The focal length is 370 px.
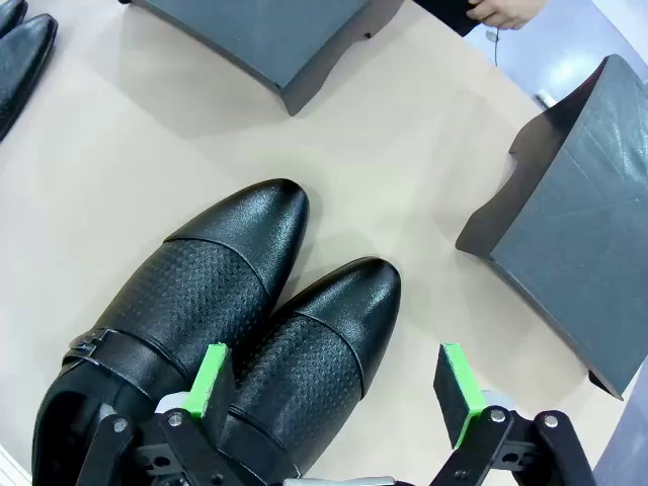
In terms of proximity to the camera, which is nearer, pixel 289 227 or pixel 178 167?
pixel 289 227

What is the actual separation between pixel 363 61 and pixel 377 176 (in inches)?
4.27

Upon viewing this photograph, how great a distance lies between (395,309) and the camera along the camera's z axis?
23.3 cm

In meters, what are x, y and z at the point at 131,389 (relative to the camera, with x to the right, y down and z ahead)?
(-0.090, 0.064, 0.146)

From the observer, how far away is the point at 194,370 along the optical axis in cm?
16.8

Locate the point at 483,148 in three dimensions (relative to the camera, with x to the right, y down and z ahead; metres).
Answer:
(0.139, -0.090, 0.295)

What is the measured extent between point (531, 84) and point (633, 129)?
1454 mm

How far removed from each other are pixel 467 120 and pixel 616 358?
241mm

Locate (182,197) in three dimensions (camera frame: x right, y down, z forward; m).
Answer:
(-0.103, -0.038, 0.251)

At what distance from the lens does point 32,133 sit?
237 millimetres

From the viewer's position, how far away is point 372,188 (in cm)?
27.4

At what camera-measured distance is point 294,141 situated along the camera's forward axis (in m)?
0.270

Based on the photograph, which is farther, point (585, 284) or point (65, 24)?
point (65, 24)

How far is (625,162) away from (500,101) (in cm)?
13.8

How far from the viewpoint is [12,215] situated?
0.743 feet

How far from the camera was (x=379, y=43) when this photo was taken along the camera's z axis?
0.294 metres

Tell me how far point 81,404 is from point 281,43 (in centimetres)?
24.2

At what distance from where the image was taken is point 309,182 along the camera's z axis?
26.7 cm

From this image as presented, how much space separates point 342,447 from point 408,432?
5.2cm

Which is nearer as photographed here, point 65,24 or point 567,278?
point 567,278

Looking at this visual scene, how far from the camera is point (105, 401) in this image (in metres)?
0.142
